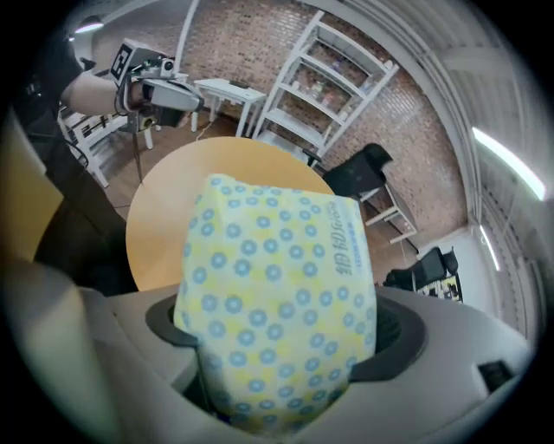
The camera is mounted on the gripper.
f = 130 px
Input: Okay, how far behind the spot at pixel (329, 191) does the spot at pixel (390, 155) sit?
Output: About 0.94 m
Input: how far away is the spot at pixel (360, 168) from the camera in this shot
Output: About 0.92 m
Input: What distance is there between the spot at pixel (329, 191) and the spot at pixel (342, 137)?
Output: About 1.68 m
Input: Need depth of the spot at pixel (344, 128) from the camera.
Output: About 1.24 m
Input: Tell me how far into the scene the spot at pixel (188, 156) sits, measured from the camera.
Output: About 0.41 m
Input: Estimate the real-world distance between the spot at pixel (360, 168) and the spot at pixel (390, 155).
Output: About 1.60 m
